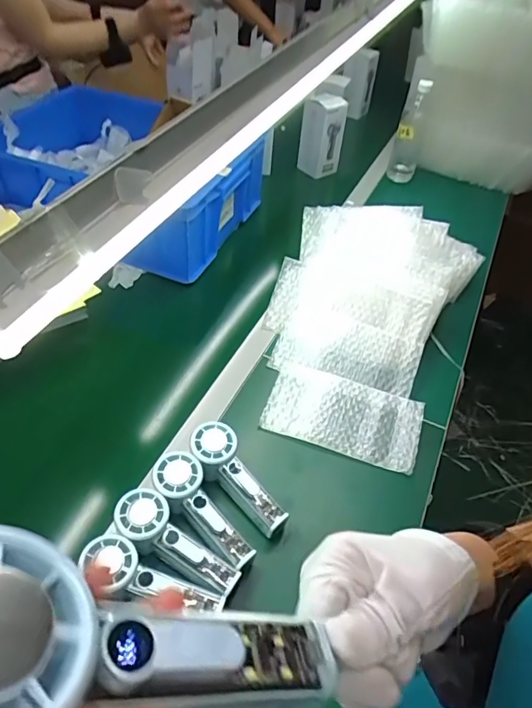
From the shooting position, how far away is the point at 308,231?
0.968 meters

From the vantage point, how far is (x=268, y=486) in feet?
2.121

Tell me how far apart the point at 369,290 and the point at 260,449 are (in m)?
0.314

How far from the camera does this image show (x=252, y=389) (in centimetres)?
74.2

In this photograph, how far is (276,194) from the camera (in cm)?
131.4

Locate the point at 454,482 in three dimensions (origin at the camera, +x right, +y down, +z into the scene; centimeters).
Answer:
(57.5, 39.1, 152.8)

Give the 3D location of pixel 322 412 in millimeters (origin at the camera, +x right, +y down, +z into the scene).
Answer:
(81, 84, 717)

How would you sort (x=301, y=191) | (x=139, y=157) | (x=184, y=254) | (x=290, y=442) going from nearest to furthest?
1. (x=139, y=157)
2. (x=290, y=442)
3. (x=184, y=254)
4. (x=301, y=191)

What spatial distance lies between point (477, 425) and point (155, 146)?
1.575 metres

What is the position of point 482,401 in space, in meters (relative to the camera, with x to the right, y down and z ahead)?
(0.768, 0.169, 1.780)

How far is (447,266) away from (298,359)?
0.980ft

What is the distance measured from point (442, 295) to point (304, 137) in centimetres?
60.6

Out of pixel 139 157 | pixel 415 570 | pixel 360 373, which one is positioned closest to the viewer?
pixel 415 570

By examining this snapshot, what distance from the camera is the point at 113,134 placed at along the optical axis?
1.125 metres

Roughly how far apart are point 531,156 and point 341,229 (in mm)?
610

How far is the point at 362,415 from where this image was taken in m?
0.722

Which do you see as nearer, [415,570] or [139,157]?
[415,570]

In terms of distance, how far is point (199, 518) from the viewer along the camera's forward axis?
56.9cm

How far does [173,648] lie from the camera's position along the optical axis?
0.155m

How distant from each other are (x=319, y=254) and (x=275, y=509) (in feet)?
1.441

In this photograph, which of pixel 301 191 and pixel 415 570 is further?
pixel 301 191

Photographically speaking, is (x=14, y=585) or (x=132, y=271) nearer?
(x=14, y=585)

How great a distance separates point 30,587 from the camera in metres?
0.134
